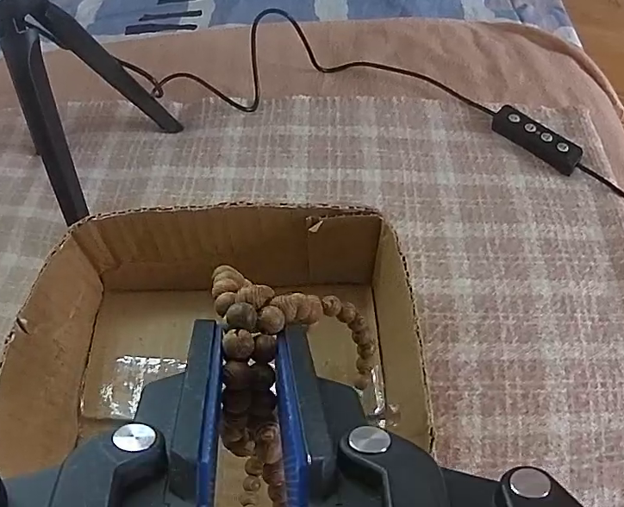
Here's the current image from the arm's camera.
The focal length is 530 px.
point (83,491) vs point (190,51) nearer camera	Point (83,491)
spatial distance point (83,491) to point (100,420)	209 mm
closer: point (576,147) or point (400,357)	Point (400,357)
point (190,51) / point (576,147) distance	333 mm
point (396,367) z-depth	238 mm
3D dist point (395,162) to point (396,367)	162 mm
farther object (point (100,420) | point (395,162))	Point (395,162)
